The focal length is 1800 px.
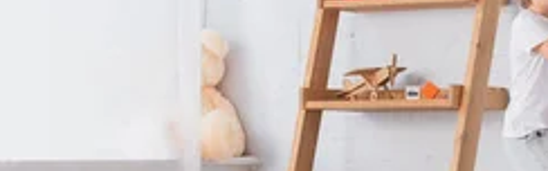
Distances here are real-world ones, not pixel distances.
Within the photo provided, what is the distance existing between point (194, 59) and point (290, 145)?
1.42 ft

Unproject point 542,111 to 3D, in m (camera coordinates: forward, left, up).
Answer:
(3.94, -0.59, -0.06)

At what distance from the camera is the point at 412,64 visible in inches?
190

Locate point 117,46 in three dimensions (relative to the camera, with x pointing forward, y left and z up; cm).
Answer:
(455, 39, 10)

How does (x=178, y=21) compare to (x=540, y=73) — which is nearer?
(x=540, y=73)

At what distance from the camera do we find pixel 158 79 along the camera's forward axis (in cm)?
468

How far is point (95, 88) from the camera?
14.7ft

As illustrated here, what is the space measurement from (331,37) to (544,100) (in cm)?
101

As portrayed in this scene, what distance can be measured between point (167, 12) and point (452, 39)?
0.76 meters

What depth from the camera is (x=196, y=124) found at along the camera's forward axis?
476cm

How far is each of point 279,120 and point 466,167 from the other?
76 cm

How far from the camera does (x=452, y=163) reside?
4.41 metres

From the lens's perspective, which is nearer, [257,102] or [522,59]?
[522,59]

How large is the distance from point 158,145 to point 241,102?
49 cm

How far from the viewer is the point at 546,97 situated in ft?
13.0

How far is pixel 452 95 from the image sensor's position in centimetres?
444

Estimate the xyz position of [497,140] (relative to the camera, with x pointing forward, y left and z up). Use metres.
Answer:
(4.69, -0.59, -0.14)

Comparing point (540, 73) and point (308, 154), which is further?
point (308, 154)

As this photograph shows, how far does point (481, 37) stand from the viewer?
4463 millimetres

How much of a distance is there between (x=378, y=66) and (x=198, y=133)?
526 mm

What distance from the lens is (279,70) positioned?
504 centimetres
